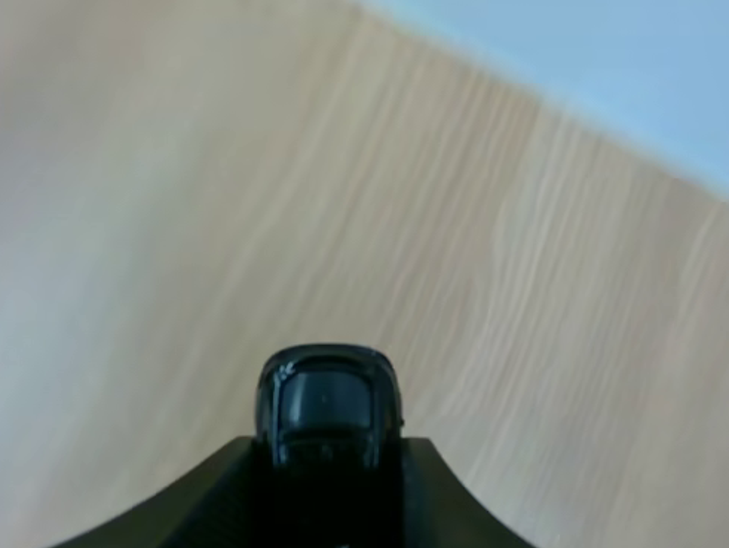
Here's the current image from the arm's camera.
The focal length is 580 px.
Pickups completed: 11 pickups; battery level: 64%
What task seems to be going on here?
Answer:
The gripper seems to be picking up or moving a small glossy black object that looks like a toy car.
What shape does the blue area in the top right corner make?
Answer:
It makes a rough triangle with one slanted edge.
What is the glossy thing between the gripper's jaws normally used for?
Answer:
It looks like a toy car, which is normally used for play.
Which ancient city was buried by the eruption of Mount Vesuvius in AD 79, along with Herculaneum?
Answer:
The city was Pompeii.
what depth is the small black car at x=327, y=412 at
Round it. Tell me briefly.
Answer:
The small black car at x=327, y=412 sits about 11 cm away.
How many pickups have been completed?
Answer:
11 pickups
